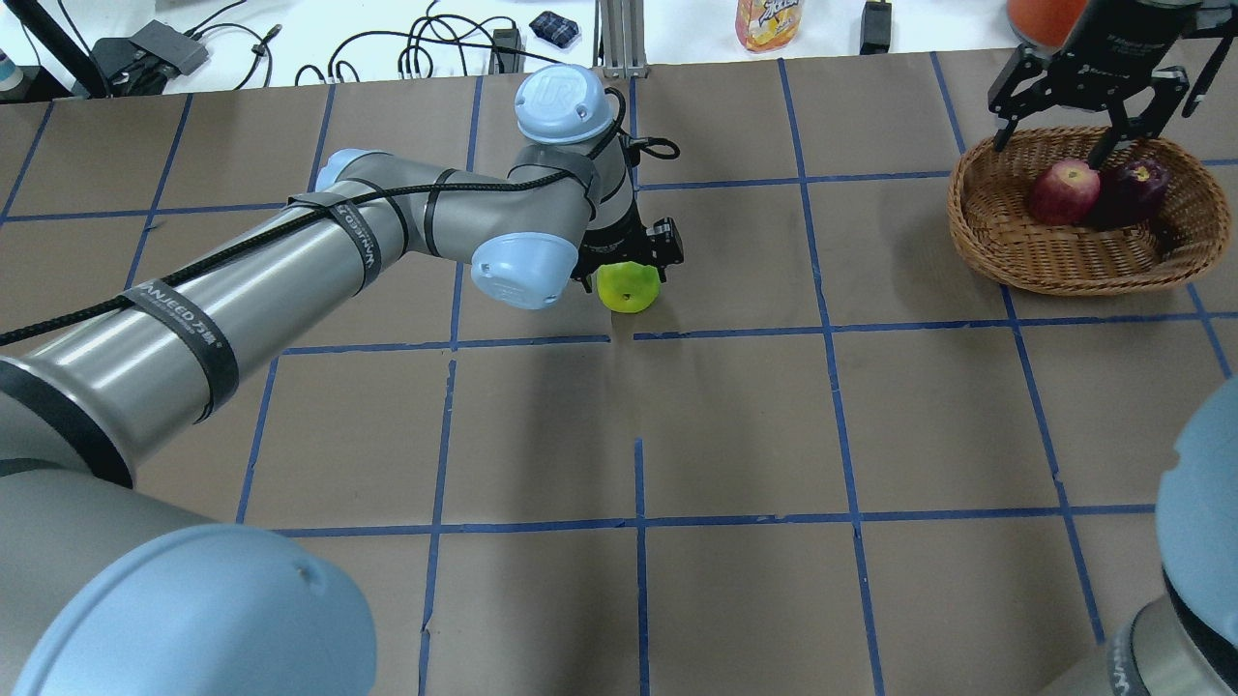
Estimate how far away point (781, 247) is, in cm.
93.0
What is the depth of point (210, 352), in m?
0.37
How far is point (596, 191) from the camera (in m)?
0.57
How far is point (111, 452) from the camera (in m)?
0.31
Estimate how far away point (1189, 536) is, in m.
0.26
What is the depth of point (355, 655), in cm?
26.5
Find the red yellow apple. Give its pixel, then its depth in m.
(1066, 192), 0.844 m
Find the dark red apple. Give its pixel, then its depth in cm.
(1133, 195), 83.4 cm
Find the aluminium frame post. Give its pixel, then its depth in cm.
(622, 21), 97.2 cm
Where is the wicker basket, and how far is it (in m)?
(1041, 210), 0.883 m
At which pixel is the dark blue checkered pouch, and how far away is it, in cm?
(556, 31), 120.6 cm
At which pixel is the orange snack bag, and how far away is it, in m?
(761, 25), 1.138 m
